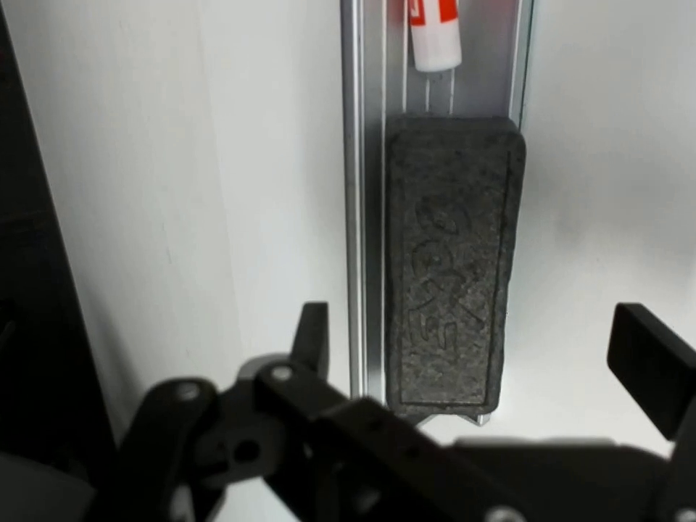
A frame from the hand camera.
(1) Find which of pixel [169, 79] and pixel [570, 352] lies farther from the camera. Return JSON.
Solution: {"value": "pixel [169, 79]"}
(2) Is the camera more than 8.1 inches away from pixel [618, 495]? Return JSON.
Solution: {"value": false}
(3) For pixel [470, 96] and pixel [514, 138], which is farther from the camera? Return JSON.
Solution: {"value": "pixel [470, 96]"}
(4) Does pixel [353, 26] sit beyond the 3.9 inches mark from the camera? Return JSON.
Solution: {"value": true}
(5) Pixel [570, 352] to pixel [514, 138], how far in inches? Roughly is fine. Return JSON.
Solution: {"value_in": 4}
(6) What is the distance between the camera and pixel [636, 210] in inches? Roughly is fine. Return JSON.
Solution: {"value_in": 8}
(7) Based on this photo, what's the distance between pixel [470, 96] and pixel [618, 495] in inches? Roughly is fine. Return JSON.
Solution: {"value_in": 7}
